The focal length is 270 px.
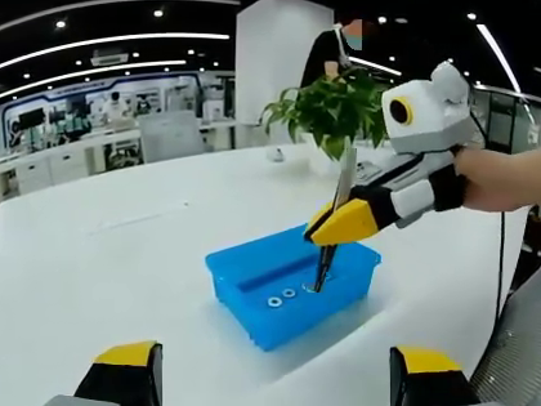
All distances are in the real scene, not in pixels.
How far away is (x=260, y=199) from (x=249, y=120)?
2.82m

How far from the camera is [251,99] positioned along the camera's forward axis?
313.5cm

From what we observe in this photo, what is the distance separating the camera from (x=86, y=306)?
26.7 cm

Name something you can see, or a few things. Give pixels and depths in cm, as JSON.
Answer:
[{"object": "potted plant", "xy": [326, 111], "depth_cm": 68.6}, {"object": "container", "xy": [238, 272], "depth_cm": 31.2}, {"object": "tweezers", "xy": [344, 178], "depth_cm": 20.5}]

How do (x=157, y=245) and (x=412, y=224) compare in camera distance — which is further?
(x=412, y=224)

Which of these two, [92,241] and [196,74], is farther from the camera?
[196,74]

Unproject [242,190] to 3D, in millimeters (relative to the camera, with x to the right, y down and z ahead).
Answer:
(-69, -32, 680)

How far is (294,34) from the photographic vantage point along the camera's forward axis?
271.7 cm

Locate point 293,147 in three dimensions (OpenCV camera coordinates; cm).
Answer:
(10.7, -26.4, 127.9)

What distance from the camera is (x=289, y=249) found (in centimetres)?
35.1

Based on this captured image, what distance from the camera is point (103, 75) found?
406.5 centimetres

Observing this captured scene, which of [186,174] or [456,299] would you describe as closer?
[456,299]

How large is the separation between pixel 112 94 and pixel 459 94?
538.5cm

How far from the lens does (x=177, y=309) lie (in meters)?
0.28

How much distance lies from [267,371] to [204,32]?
16.512ft

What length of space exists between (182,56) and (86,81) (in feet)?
6.32

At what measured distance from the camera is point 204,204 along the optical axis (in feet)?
1.94

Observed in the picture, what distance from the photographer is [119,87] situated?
419.1cm
